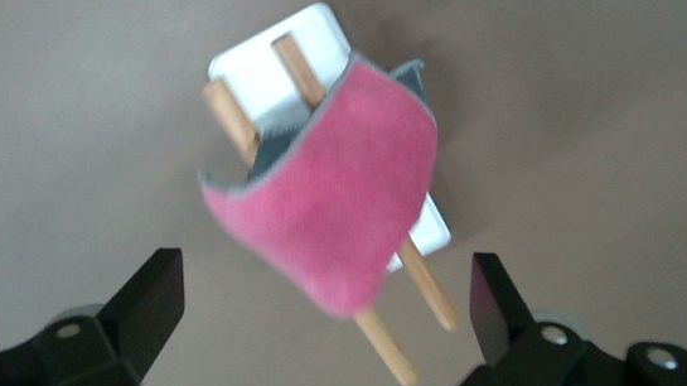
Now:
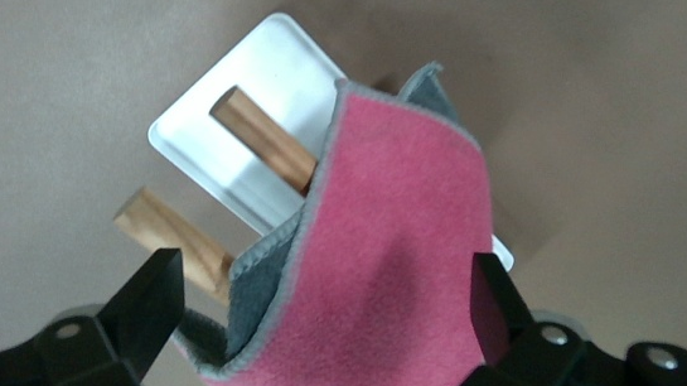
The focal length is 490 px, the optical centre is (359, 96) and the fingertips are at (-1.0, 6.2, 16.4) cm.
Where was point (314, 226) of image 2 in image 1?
[316, 126]
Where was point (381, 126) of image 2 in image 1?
[372, 86]
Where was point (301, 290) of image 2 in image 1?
[301, 156]
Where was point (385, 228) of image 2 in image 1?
[358, 143]
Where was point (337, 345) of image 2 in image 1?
[313, 196]
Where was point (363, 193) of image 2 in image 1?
[351, 119]
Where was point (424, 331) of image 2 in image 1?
[367, 211]
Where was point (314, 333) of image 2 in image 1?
[302, 183]
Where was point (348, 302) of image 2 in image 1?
[326, 172]
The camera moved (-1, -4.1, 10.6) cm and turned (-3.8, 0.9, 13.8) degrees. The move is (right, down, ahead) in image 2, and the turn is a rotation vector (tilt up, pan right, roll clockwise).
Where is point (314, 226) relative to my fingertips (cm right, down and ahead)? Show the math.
Match in image 1: (316, 126)
Lens distortion: small
Without the rotation = (316, 126) rotated by (3.8, -0.9, -13.8) degrees = (313, 104)
Disparity in y = 104 − 226 = -122 px
Pixels from centre = 104 − 96 = 8 px
Depth = (focal length × move down − pixels from centre × move ahead) ÷ disparity = (490 × (-4.1) − 8 × 10.6) ÷ (-122) = (-2009 − 84.8) ÷ (-122) = -2093.8 ÷ (-122) = 17.2 cm
Right of the camera = (x − centre x) × depth ÷ focal length = (314 − 359) × 17.2 ÷ 490 = -1.6 cm
Down from the camera = (y − centre y) × depth ÷ focal length = (226 − 96) × 17.2 ÷ 490 = 4.6 cm
From the fingertips = (right, down, depth) − fingertips = (-1.6, 4.6, 17.2) − (-1.0, 6.2, 16.4) = (-0.6, -1.6, 0.8) cm
Would closing now pinch that exact spot? maybe
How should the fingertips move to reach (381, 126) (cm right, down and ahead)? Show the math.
Match in image 1: (372, 86)
Lens distortion: small
Without the rotation = (372, 86) rotated by (3.8, -0.9, -13.8) degrees = (358, 52)
Disparity in y = 52 − 126 = -74 px
Pixels from centre = 52 − 96 = -44 px
Depth = (focal length × move down − pixels from centre × move ahead) ÷ disparity = (490 × (-4.1) − (-44) × 10.6) ÷ (-74) = (-2009 − (-466.4)) ÷ (-74) = -1542.6 ÷ (-74) = 20.8 cm
Right of the camera = (x − centre x) × depth ÷ focal length = (381 − 359) × 20.8 ÷ 490 = 0.9 cm
Down from the camera = (y − centre y) × depth ÷ focal length = (126 − 96) × 20.8 ÷ 490 = 1.3 cm
From the fingertips = (right, down, depth) − fingertips = (0.9, 1.3, 20.8) − (-1.0, 6.2, 16.4) = (1.9, -4.9, 4.4) cm
Would closing now pinch that exact spot? no
